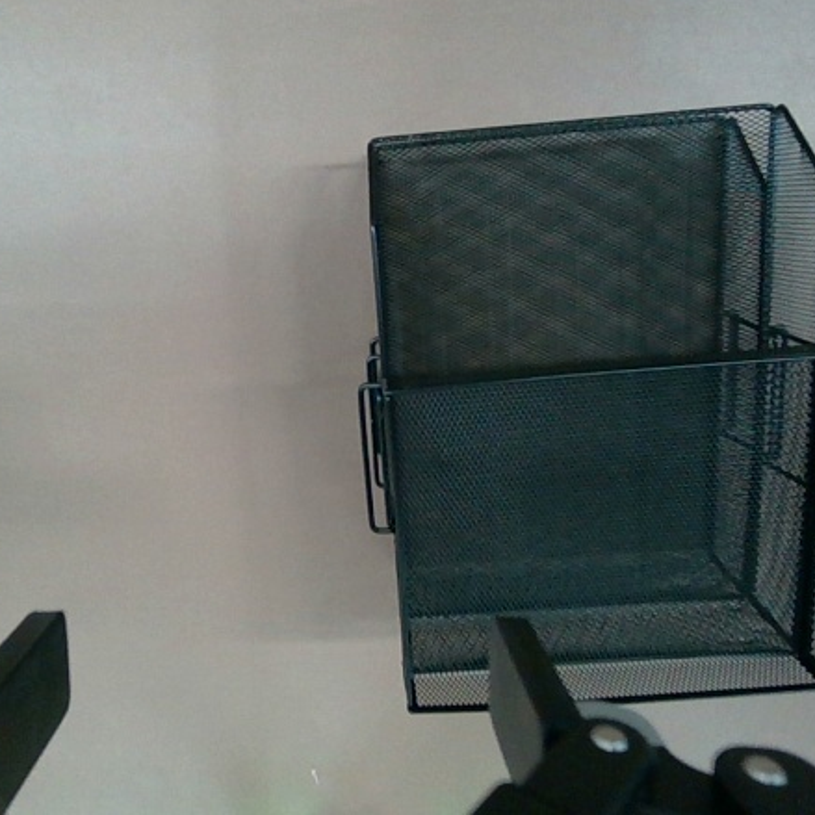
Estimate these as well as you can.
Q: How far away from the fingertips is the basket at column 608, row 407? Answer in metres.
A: About 0.425 metres.
